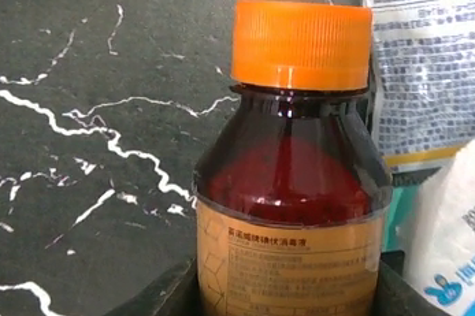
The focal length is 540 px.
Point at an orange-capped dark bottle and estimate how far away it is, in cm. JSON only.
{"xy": [292, 178], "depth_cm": 10.2}
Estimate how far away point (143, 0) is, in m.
0.140
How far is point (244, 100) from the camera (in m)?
0.108
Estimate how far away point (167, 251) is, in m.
0.164
